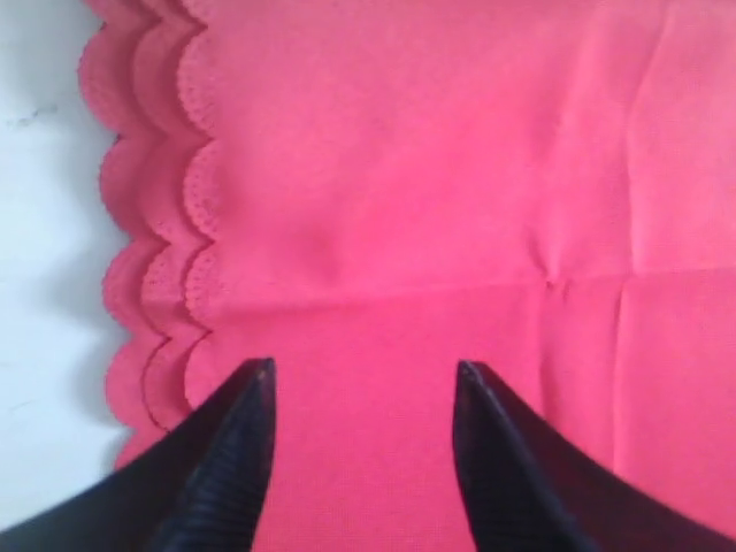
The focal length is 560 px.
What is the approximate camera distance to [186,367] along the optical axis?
0.691 feet

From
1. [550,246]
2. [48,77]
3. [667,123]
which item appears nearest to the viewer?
[48,77]

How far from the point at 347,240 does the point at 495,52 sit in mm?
108

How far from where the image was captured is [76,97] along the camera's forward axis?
19.4cm

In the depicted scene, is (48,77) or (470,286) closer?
(48,77)

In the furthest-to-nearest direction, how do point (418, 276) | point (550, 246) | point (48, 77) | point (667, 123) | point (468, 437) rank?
1. point (667, 123)
2. point (550, 246)
3. point (418, 276)
4. point (48, 77)
5. point (468, 437)

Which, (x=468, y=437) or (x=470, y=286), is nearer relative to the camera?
(x=468, y=437)

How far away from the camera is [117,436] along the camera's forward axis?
0.21 metres

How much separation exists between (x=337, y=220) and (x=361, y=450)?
0.10 metres

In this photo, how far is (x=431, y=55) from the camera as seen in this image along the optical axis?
0.24m

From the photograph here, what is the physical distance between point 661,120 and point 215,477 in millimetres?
291

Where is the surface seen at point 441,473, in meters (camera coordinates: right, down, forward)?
(0.034, 0.101, 0.259)

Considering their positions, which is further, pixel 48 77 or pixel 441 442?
pixel 441 442

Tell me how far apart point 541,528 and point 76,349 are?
175mm

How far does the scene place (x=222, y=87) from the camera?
207mm

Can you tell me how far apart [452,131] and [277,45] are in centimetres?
8.2

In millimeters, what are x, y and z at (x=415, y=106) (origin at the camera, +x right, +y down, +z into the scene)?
(21, -61, 241)

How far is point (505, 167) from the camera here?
26.0cm

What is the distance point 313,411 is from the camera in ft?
0.77

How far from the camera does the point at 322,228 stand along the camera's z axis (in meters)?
0.23

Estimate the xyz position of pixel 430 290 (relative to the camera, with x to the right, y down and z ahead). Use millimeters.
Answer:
(29, 18, 250)

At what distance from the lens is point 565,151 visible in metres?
0.27

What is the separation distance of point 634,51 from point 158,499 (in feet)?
0.97
